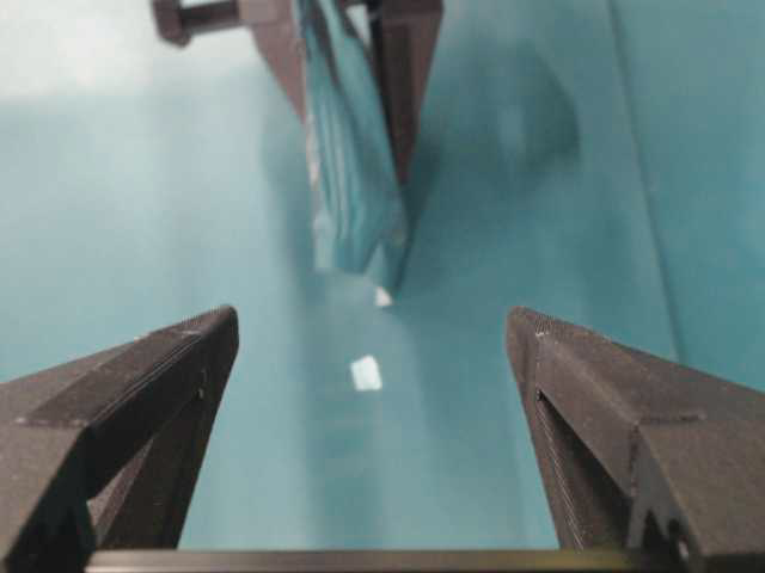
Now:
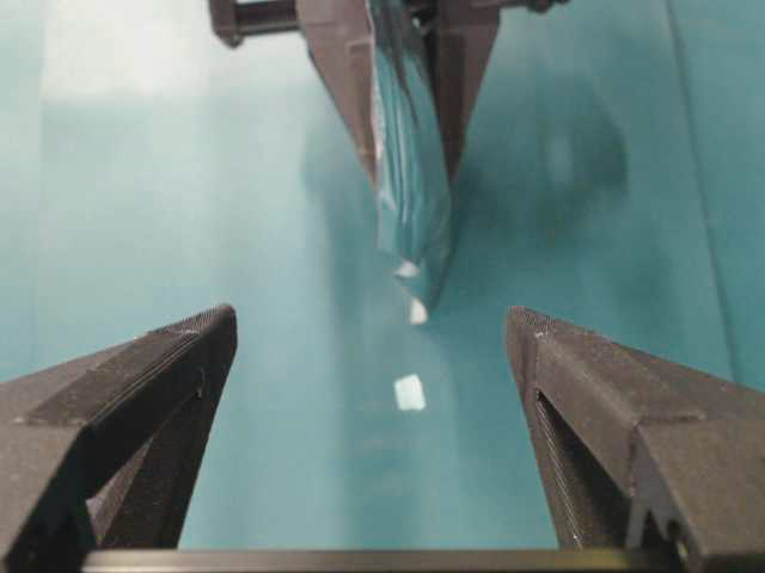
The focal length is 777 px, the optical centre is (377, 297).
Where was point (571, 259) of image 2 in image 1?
[526, 232]
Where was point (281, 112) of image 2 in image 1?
[227, 99]
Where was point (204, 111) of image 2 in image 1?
[150, 102]
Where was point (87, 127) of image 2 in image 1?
[31, 125]
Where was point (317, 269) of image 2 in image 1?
[274, 257]
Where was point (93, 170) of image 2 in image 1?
[41, 169]
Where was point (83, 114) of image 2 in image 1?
[25, 112]
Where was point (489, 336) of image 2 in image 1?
[449, 313]
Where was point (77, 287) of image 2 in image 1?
[34, 289]
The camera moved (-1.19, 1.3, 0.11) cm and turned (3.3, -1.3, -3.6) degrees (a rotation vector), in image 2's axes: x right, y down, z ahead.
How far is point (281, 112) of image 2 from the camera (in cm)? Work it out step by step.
In image 1: (227, 99)
Lens distortion: small
Corrected for the turn = (227, 99) rotated by (-3.3, 1.3, 3.6) degrees = (258, 138)
Shift in y = 138 − 112 = 26 px
Pixels from centre = 138 − 297 = -159 px
Depth = (focal length × move down − pixels from centre × move ahead) / shift = (777 × 1.3 − (-159) × 0.11) / 26 = (1010.1 − (-17.49)) / 26 = 1027.59 / 26 = 39.5 cm
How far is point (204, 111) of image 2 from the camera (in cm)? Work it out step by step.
In image 1: (150, 102)
Lens distortion: small
Corrected for the turn = (150, 102) rotated by (-3.3, 1.3, 3.6) degrees = (183, 137)
Shift in y = 137 − 111 = 26 px
Pixels from centre = 137 − 297 = -160 px
Depth = (focal length × move down − pixels from centre × move ahead) / shift = (777 × 1.3 − (-160) × 0.11) / 26 = (1010.1 − (-17.6)) / 26 = 1027.7 / 26 = 39.5 cm
